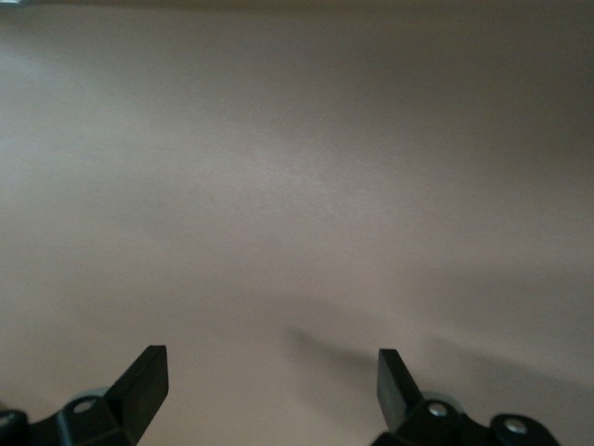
Query: Is distance camera to the spot at pixel (x=95, y=124) smaller than 40 cm? Answer yes or no.
Result: Yes
Query: Measure how much further back the spot at pixel (x=103, y=233) is relative to the spot at pixel (x=468, y=104). No need to be exact.
Result: 9 cm
Query: From where the camera stands, is the spot at pixel (x=360, y=229) or the spot at pixel (x=182, y=313) closer?
Result: The spot at pixel (x=360, y=229)
Query: How much distance separates the camera from the spot at pixel (x=547, y=149)? No need to be exact.
Result: 18 cm
